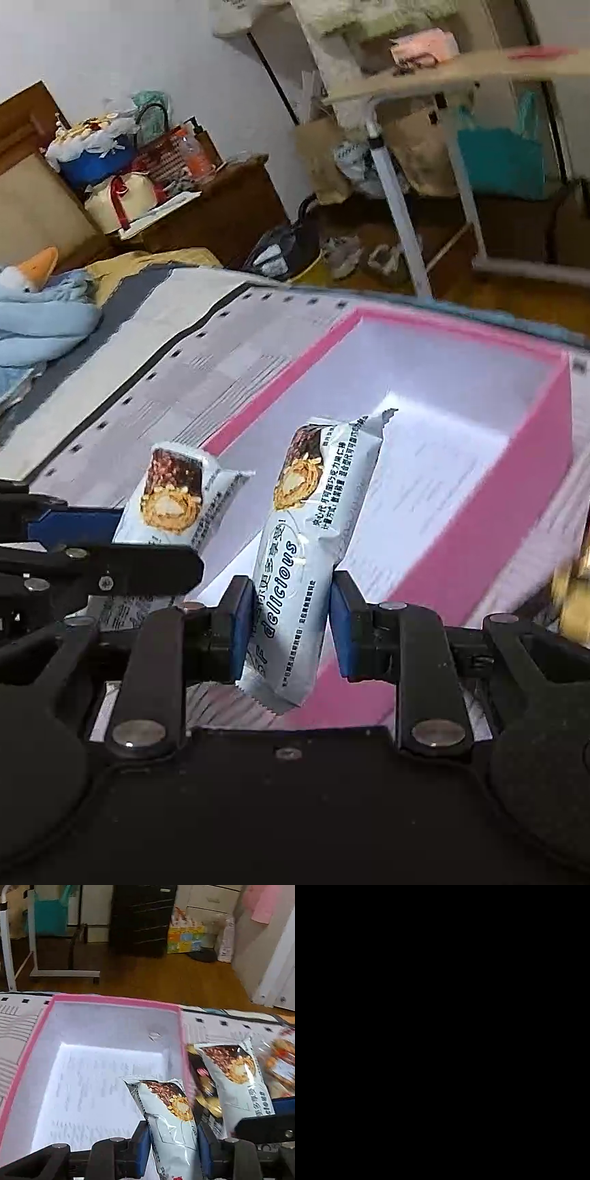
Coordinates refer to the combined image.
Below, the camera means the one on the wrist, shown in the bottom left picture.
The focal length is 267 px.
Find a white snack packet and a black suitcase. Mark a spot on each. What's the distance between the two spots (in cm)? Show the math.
White snack packet: at (172, 1120), depth ≈ 14.5 cm
Black suitcase: at (143, 914), depth ≈ 131.2 cm
Difference across the image ≈ 89.4 cm
Depth difference = 131.2 − 14.5 = 116.7 cm
Distance = √(difference across the image² + depth difference²) = √(89.4² + 116.7²) = 147.0 cm
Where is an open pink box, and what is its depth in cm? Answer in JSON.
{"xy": [26, 1064], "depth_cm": 29.4}
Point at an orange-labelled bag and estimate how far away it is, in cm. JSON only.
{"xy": [285, 1067], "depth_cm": 43.6}
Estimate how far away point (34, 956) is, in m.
1.093
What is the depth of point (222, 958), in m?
1.719
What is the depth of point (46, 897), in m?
1.285
